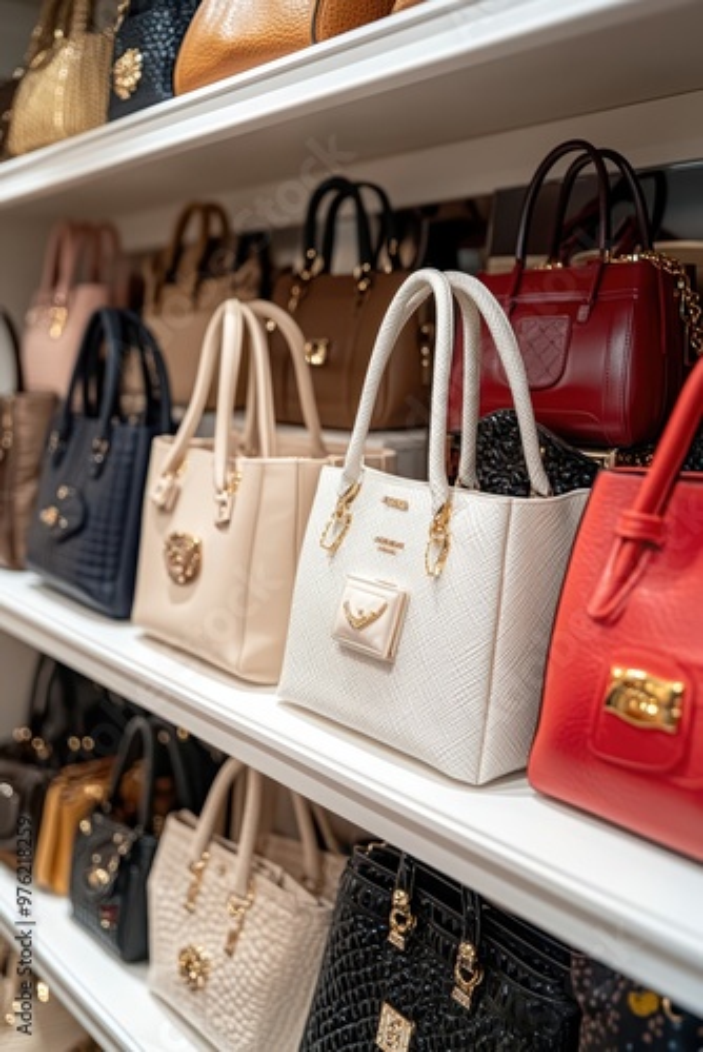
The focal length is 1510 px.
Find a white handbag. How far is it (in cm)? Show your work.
Position in the image: (434, 573)
Opposite edges: (417, 758), (455, 274)
Span in pixels = √((455 - 417)² + (758 - 274)²) = 485 px
Actual span ≈ 44.0 cm
Distance = focal length × actual span / span in pixels = 1510 × 44.0 / 485 = 137.0 cm
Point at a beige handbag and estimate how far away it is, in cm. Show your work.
Position in the image: (230, 510)
Opposite edges: (213, 661), (251, 304)
Span in pixels = √((251 - 213)² + (661 - 304)²) = 359 px
Actual span ≈ 38.5 cm
Distance = focal length × actual span / span in pixels = 1510 × 38.5 / 359 = 161.9 cm
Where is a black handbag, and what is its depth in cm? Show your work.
Position in the image: (99, 468)
Opposite edges: (78, 600), (125, 310)
Span in pixels = √((125 - 78)² + (600 - 310)²) = 294 px
Actual span ≈ 36.3 cm
Distance = focal length × actual span / span in pixels = 1510 × 36.3 / 294 = 186.4 cm
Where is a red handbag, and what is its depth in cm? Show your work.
Position in the image: (592, 327)
Opposite edges: (567, 142), (607, 444)
Span in pixels = √((607 - 567)² + (444 - 142)²) = 305 px
Actual span ≈ 28.6 cm
Distance = focal length × actual span / span in pixels = 1510 × 28.6 / 305 = 141.6 cm
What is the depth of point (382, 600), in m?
1.399
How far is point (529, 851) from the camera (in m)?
1.246
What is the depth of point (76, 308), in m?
2.108
